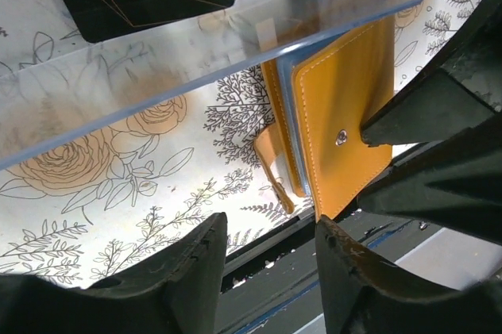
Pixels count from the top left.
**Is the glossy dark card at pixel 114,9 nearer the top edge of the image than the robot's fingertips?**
yes

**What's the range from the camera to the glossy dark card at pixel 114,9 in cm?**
around 11.2 centimeters

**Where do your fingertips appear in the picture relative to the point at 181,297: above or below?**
above

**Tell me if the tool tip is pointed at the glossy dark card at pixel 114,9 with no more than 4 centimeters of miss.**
no

